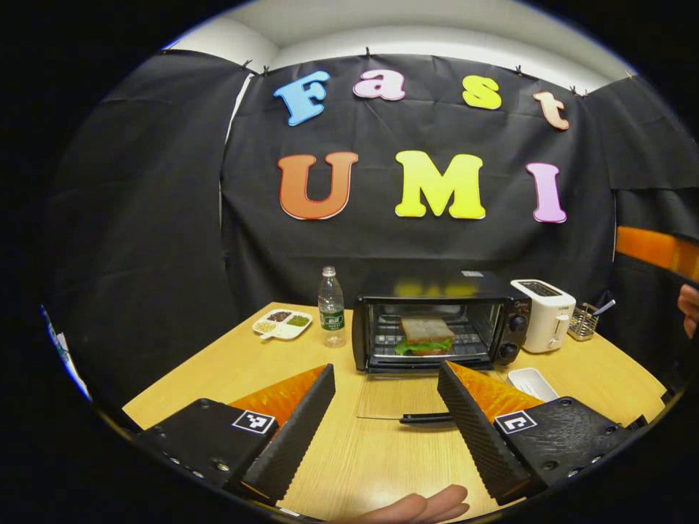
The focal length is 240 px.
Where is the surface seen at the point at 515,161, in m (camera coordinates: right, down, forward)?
(0.607, -0.452, 0.641)

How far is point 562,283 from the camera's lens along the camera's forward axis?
24.92 inches

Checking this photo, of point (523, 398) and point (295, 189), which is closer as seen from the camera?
point (523, 398)

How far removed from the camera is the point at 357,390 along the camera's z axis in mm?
374

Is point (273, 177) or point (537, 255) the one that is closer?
point (537, 255)

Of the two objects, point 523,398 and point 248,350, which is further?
point 248,350

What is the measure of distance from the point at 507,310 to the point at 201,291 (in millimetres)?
980

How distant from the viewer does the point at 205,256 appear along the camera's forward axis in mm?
796

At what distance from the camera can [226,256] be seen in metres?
0.89

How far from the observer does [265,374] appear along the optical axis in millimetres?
405

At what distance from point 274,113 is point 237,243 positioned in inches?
26.44

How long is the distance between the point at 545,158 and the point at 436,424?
1.04 metres

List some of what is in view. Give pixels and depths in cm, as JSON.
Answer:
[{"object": "sandwich", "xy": [427, 335], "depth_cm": 42.2}, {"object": "table", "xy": [233, 357], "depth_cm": 45.0}]

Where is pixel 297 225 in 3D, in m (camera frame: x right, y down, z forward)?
(-0.201, -0.154, 0.861)

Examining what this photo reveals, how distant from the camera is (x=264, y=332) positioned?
574 millimetres

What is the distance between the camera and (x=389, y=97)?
73.0 cm

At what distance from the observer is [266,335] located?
558 mm

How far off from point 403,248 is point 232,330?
64.0cm
